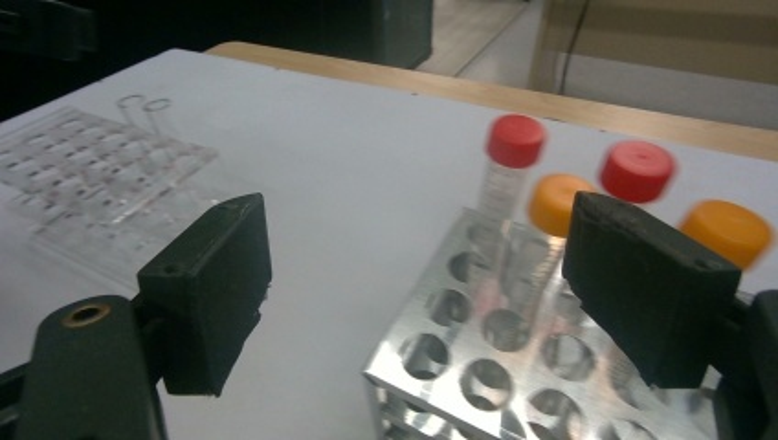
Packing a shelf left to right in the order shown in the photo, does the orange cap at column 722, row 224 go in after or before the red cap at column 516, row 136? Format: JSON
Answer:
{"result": "after"}
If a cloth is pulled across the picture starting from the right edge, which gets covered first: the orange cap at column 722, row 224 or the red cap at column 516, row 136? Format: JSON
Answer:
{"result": "the orange cap"}
